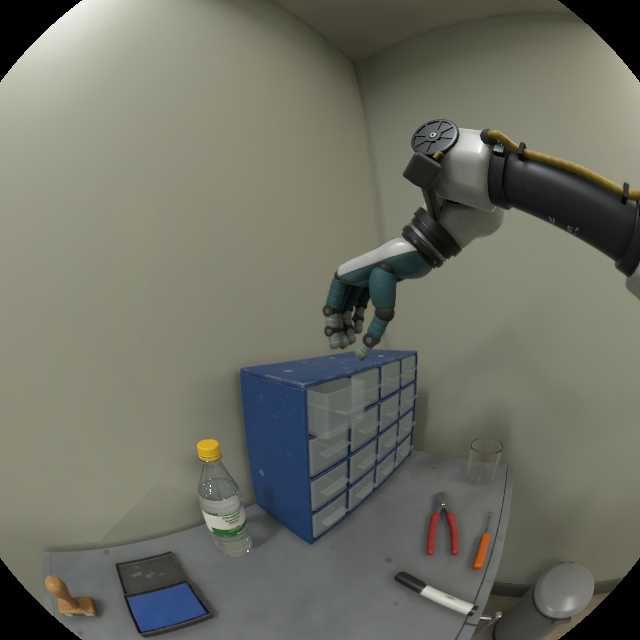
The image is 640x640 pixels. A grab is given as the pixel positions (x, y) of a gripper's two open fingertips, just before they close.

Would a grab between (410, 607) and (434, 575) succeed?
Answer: Yes

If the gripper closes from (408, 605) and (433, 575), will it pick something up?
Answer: Yes

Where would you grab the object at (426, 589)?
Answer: [[424, 605], [440, 588]]

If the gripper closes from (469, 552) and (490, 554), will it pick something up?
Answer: Yes

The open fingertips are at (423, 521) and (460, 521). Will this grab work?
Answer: Yes

